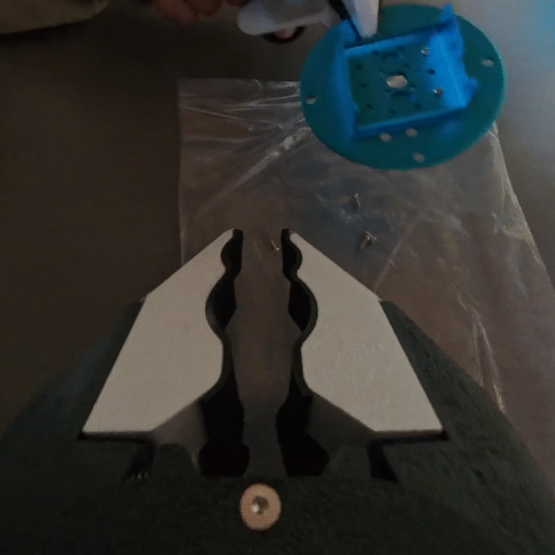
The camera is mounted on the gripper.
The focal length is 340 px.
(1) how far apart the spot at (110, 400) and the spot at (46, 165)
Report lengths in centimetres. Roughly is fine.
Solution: approximately 18 cm
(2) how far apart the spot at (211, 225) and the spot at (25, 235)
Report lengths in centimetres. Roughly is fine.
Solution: approximately 10 cm
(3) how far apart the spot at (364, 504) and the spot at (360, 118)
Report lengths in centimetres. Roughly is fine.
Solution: approximately 13 cm
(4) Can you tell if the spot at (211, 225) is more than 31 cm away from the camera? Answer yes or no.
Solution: no
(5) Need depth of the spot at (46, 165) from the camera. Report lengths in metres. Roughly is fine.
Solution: approximately 0.19 m
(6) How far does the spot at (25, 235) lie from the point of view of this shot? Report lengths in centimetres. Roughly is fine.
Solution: approximately 17 cm
